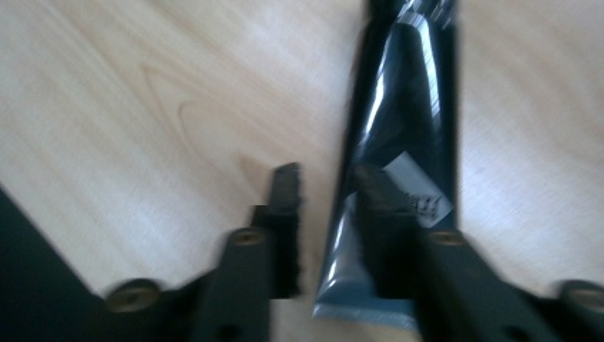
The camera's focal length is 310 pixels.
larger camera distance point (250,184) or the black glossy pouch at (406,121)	point (250,184)
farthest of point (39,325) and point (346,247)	point (39,325)
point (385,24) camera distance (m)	0.115
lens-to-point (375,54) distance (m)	0.117
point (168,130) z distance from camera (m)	0.155
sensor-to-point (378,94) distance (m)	0.118
